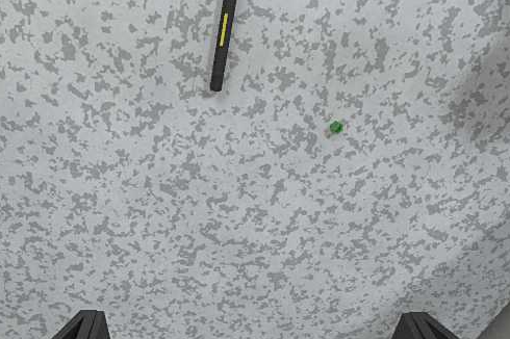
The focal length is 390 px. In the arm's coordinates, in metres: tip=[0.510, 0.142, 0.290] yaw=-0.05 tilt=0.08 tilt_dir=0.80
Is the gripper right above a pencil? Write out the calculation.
Pencil: pixel (225, 26)
Going straight down, the gripper lands at: (205, 73)
Error right in the image: about 0.014 m
Error up in the image: about 0.036 m
Image right, in the arm's axes = (cos(yaw), sin(yaw)) = (cos(-0.05), sin(-0.05)) = (0.999, -0.050)
Image up, in the arm's axes = (-sin(yaw), cos(yaw)) = (0.050, 0.999)
Move = error right * image right + error up * image up = 0.014 * (0.999, -0.050) + 0.036 * (0.050, 0.999) = (0.016, 0.035) m
New position = tip + move = (0.510, 0.142) + (0.016, 0.035) = (0.526, 0.177) m
Length of the move = sqrt(0.016^2 + 0.035^2) = 0.038 m
Lined up (within 0.02 m)? 0.038 >= 0.02, so no
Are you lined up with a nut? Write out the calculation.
Nut: pixel (333, 125)
Going straight down, the gripper lands at: (205, 73)
Error right in the image: about 0.112 m
Error up in the image: about -0.044 m
Image right, in the arm's axes = (cos(yaw), sin(yaw)) = (cos(-0.05), sin(-0.05)) = (0.999, -0.050)
Image up, in the arm's axes = (-sin(yaw), cos(yaw)) = (0.050, 0.999)
Move = error right * image right + error up * image up = 0.112 * (0.999, -0.050) + (-0.044) * (0.050, 0.999) = (0.110, -0.050) m
New position = tip + move = (0.510, 0.142) + (0.110, -0.050) = (0.620, 0.092) m
Length of the move = sqrt(0.110^2 + (-0.050)^2) = 0.121 m
Lined up (within 0.02 m)? 0.121 >= 0.02, so no
